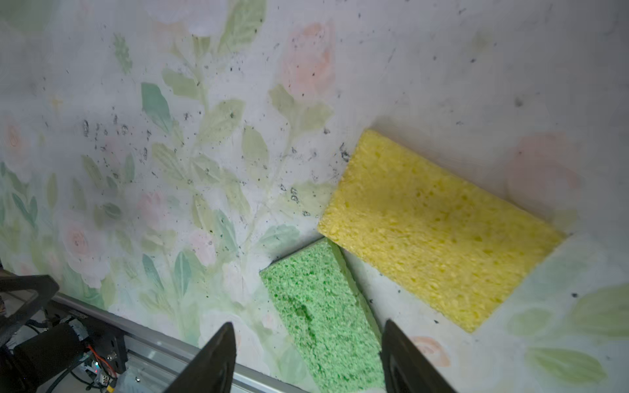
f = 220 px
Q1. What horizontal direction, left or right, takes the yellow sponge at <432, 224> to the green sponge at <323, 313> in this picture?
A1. left

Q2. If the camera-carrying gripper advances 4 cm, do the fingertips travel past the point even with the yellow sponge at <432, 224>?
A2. No.

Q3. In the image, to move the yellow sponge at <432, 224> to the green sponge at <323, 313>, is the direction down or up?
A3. down

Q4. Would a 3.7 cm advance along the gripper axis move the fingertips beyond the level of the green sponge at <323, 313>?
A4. No.

